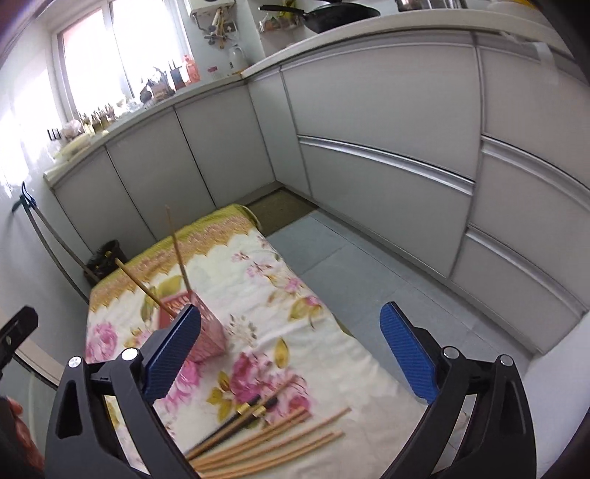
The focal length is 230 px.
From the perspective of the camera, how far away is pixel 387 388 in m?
0.23

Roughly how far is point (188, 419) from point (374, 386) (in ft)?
0.94

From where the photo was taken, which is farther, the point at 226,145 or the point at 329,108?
the point at 226,145

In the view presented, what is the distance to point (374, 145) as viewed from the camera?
1.897ft

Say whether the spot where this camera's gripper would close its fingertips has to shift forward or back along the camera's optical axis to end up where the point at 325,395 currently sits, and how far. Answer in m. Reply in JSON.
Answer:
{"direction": "forward", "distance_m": 0.122}

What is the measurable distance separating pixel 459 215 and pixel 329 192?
57.3 cm

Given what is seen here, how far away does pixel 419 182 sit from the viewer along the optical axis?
1.671ft

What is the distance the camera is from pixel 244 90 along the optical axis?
3.297 feet

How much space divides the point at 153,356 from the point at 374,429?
273 mm

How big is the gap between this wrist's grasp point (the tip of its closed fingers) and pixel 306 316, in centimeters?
24.6

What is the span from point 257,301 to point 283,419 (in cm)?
22.2

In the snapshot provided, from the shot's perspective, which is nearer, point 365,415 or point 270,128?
point 365,415

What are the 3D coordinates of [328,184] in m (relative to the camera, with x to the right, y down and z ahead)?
(0.154, -0.245, 0.912)

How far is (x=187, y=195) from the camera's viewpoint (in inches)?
44.68

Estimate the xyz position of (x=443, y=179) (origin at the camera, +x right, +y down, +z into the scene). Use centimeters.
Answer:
(36.1, -15.3, 43.7)

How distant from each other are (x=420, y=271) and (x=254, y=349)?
0.66 meters

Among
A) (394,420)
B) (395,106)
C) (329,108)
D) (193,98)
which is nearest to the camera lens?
(394,420)

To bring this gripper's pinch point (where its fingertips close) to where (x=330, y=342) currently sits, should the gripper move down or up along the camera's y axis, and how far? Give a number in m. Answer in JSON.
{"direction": "down", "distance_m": 0.111}

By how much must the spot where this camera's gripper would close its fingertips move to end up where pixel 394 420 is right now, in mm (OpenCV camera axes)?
(126, 183, 66)

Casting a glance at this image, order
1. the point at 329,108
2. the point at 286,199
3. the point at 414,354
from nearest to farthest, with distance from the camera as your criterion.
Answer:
the point at 414,354
the point at 329,108
the point at 286,199

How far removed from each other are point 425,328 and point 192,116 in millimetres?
1330

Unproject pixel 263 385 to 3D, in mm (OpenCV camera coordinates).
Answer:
(-40, 207, 285)

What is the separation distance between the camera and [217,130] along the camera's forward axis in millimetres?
1052

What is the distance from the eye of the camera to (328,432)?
0.687 feet

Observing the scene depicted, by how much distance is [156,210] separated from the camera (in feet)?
3.52

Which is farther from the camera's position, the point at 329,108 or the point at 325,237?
the point at 325,237

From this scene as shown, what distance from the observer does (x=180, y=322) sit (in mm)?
91
